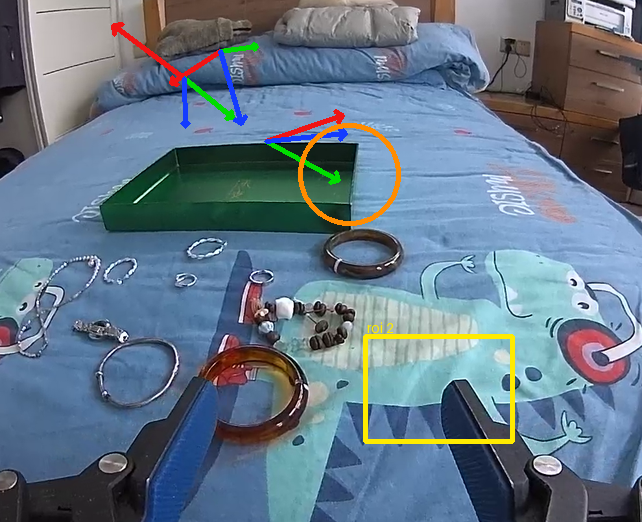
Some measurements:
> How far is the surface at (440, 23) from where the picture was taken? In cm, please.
150.1
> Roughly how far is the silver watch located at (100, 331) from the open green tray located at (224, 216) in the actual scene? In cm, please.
17.6
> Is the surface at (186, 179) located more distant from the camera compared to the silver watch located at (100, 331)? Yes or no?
Yes
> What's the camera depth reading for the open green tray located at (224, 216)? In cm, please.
41.4
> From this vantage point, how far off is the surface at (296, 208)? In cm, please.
40.0
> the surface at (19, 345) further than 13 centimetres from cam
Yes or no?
Yes
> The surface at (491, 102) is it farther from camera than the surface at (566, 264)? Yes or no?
Yes
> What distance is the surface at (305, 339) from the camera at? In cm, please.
29.3
